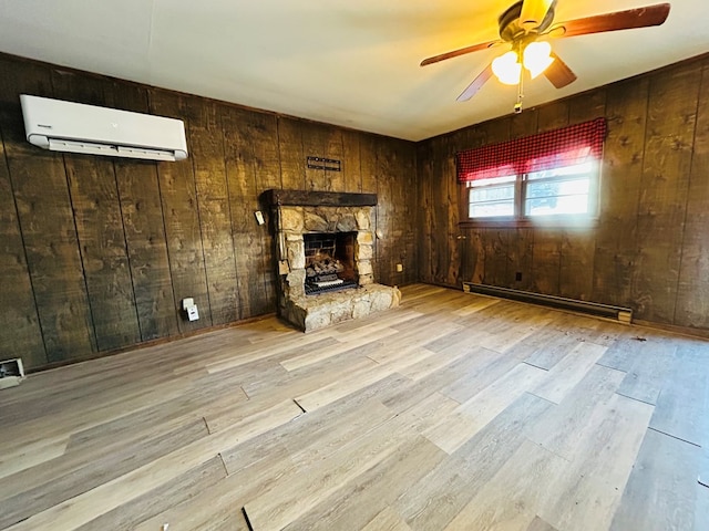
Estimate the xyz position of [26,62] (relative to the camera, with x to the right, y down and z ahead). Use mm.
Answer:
(-2472, -1530, 2115)

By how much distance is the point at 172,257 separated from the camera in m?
2.79

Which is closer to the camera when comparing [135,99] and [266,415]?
[266,415]

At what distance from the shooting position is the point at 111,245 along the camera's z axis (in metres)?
2.52

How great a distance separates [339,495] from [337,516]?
0.09 m

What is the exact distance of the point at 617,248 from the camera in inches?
114

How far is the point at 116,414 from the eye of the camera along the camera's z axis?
1771 mm

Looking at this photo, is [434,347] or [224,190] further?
[224,190]

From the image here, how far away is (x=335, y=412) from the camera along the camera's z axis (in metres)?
1.70

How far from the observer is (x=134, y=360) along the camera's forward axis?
2475 mm

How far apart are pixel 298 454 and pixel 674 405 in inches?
85.6

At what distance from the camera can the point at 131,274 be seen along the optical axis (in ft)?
8.57

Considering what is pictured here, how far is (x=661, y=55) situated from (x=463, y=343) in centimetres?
287

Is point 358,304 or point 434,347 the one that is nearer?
point 434,347

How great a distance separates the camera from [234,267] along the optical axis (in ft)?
10.3

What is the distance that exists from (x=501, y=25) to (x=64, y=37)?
2.85 metres

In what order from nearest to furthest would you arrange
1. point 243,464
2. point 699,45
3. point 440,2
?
point 243,464 → point 440,2 → point 699,45

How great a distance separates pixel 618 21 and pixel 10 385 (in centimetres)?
451

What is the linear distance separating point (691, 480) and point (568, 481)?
51 cm

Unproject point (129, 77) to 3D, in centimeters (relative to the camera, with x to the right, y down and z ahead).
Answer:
(-196, -163, 244)

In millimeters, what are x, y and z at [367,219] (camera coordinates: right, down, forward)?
(176, -636, 3887)

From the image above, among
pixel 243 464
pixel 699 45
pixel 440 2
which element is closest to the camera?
pixel 243 464

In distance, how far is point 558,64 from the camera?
6.07 feet
